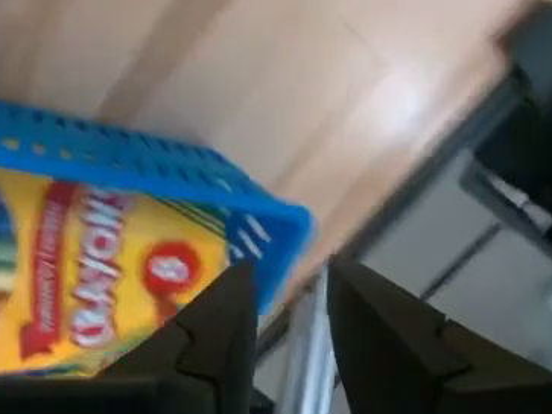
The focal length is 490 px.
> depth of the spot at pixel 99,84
0.169 m.
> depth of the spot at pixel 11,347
0.130 m.
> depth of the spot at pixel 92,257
0.137 m.
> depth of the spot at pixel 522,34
0.224 m.
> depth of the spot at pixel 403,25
0.205 m.
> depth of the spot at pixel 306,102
0.208 m.
